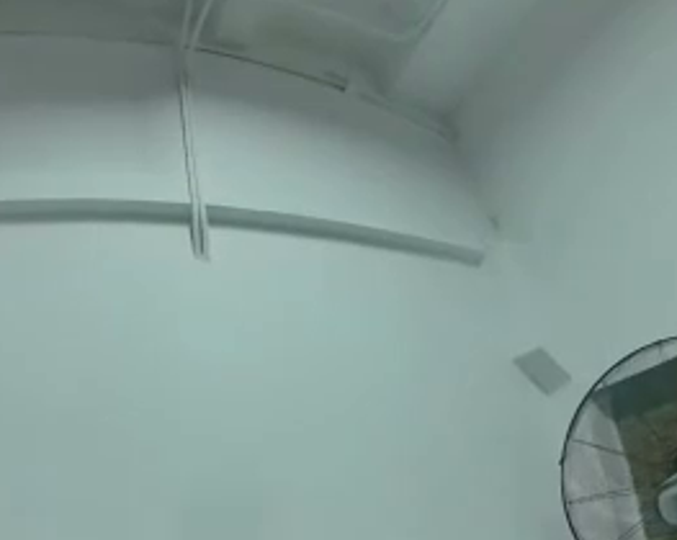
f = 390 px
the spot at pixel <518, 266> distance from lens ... 1.776 m.
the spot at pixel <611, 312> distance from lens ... 1.394 m.
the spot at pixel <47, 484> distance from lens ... 0.601 m.
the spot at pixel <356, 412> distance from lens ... 1.047 m.
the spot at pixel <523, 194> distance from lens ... 1.847 m.
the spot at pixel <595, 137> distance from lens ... 1.612 m.
